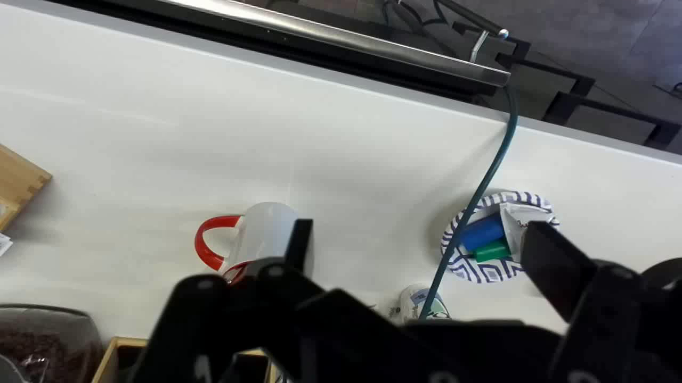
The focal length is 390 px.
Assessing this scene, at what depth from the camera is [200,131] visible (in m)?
0.427

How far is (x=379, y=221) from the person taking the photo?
508mm

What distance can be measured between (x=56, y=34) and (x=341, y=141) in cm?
29.0

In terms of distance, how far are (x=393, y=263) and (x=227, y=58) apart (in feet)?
1.116

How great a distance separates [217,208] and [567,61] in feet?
5.206

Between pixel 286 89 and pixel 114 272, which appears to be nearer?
pixel 286 89

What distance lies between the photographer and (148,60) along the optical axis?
38.2 centimetres

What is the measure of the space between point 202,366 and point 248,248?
343mm

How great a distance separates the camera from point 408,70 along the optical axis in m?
0.492

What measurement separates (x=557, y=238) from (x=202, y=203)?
0.425 m

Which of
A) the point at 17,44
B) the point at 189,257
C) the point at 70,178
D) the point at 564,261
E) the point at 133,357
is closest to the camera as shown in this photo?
the point at 564,261

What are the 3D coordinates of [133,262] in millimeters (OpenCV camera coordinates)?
(-287, 95, 533)

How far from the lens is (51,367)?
1.685ft

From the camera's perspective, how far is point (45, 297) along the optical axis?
21.97 inches

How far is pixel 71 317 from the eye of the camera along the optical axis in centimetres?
57.5

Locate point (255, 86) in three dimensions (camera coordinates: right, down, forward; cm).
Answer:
(-9.0, -10.8, 39.9)

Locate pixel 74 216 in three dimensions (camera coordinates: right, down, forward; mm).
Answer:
(-334, 30, 484)

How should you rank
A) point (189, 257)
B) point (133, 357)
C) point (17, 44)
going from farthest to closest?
point (133, 357) → point (189, 257) → point (17, 44)

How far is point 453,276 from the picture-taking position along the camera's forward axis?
1.866 feet

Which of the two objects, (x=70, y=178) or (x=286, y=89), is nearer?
(x=286, y=89)

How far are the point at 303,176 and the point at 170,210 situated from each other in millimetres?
175

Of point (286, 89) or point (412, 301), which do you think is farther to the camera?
point (412, 301)

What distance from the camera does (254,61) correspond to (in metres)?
0.389
